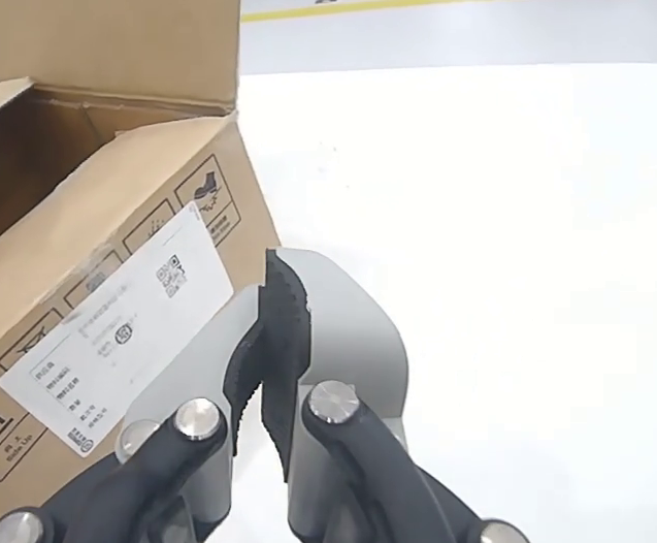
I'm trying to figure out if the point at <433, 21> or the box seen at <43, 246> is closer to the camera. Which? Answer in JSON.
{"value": "box seen at <43, 246>"}
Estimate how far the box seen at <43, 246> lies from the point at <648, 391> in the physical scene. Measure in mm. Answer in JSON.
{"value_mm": 334}
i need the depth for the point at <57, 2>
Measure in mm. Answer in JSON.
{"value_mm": 310}
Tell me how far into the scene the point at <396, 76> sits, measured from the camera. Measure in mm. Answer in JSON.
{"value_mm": 567}
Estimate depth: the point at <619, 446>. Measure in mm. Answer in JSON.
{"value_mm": 271}
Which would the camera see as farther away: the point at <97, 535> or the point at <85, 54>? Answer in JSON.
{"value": "point at <85, 54>"}
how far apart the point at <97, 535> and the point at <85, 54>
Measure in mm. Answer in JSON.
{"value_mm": 336}
